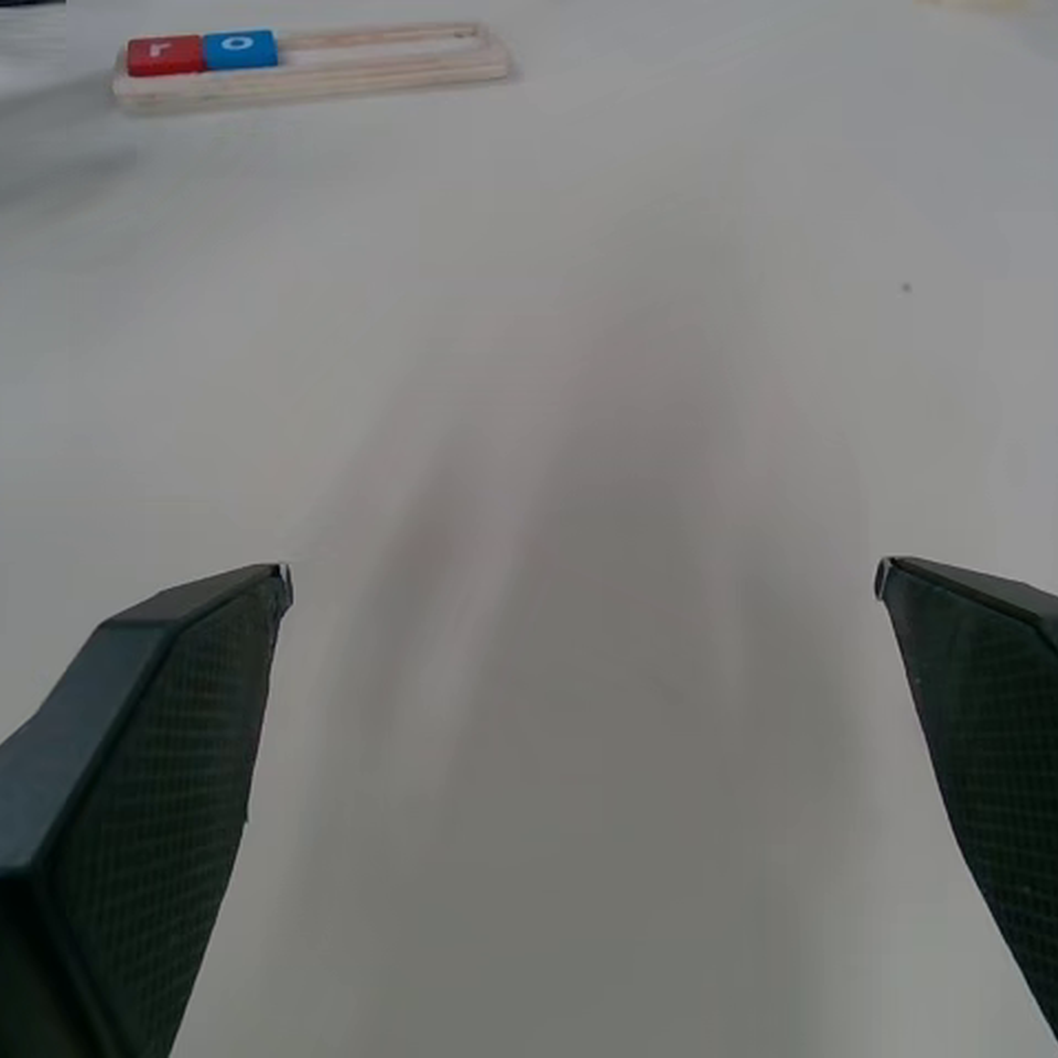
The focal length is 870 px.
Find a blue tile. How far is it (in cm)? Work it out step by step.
Location: (247, 49)
Opposite edges: (203, 52), (276, 47)
Apparent size = sqrt((276 - 203)^2 + (52 - 47)^2) = 73 px
True size: about 2.9 cm
Depth = focal length * true size / apparent size = 870 * 2.9 / 73 = 34.6 cm
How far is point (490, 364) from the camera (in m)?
0.237
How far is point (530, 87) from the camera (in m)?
0.354
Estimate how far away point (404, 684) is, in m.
0.172
